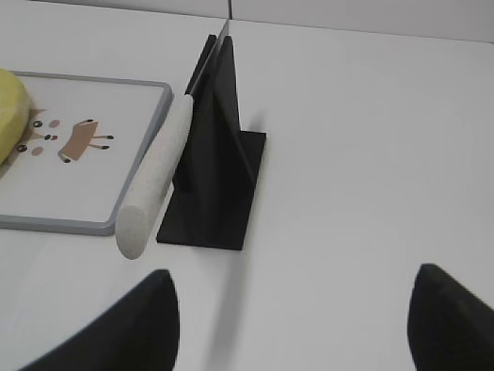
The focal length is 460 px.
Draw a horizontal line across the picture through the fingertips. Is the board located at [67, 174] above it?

Yes.

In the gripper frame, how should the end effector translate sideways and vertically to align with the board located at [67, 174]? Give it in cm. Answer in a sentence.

The gripper should go 22.4 cm to the left and 8.8 cm down.

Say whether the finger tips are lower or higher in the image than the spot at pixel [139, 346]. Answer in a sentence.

In the image, the finger tips appear higher than the spot at pixel [139, 346].

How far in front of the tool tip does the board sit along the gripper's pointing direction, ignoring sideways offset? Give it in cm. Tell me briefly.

Estimated 34.4 cm.

